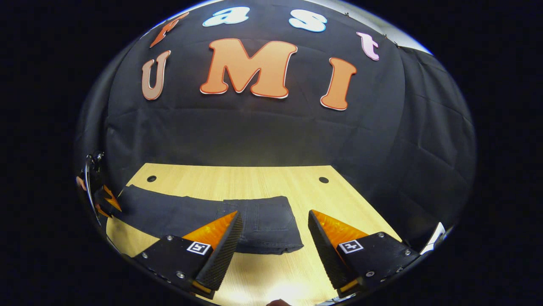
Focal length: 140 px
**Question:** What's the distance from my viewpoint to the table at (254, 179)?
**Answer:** The estimated depth of the table at (254, 179) from the camera is 61.4 centimetres.

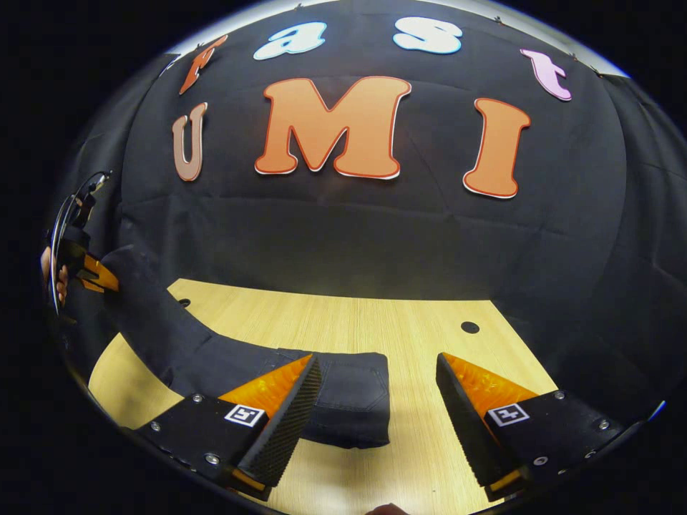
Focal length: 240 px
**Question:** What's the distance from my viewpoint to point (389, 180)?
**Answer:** The estimated depth of point (389, 180) from the camera is 49.4 centimetres.

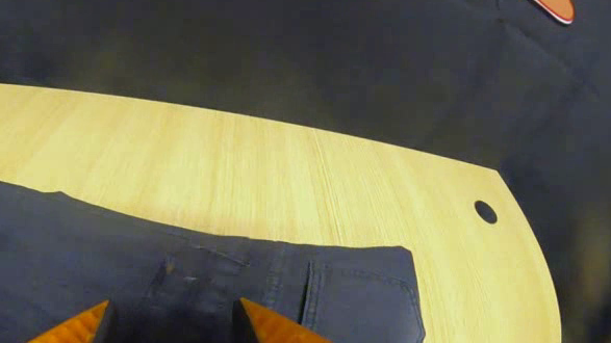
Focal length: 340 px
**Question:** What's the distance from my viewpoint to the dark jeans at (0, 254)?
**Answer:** The estimated depth of the dark jeans at (0, 254) from the camera is 19.5 centimetres.

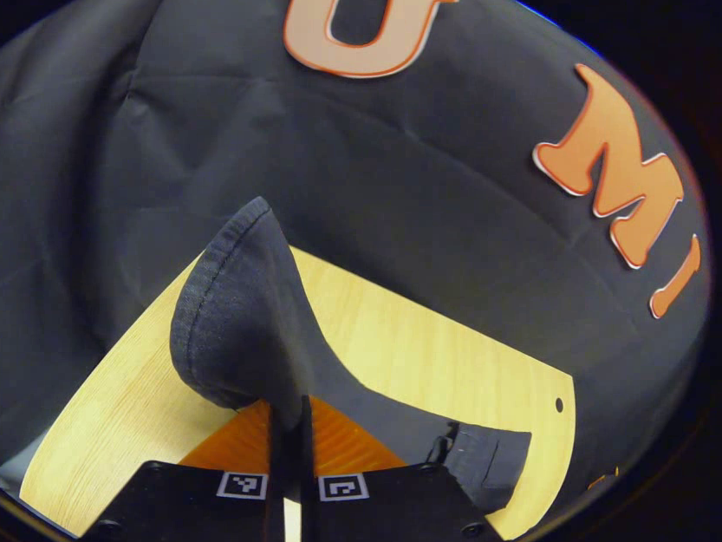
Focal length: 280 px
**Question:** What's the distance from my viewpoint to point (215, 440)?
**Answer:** The estimated depth of point (215, 440) from the camera is 7.8 centimetres.

